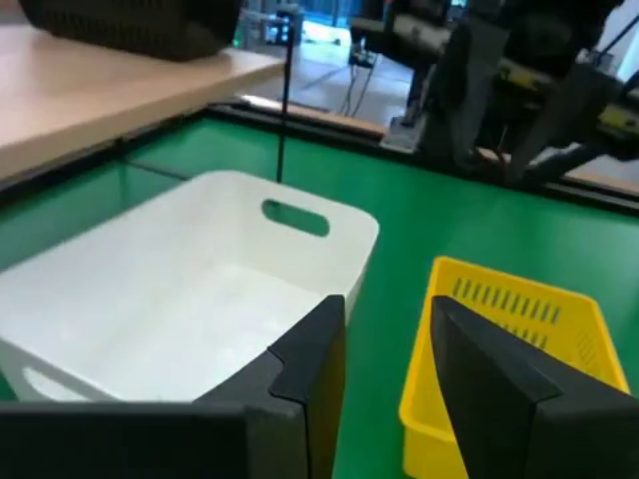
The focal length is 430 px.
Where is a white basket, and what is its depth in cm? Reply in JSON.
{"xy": [181, 293], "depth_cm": 32.8}
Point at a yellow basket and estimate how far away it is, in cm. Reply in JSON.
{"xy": [559, 338], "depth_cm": 32.6}
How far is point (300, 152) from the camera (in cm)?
63.4
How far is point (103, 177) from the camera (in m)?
0.485
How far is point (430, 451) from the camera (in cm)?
21.0
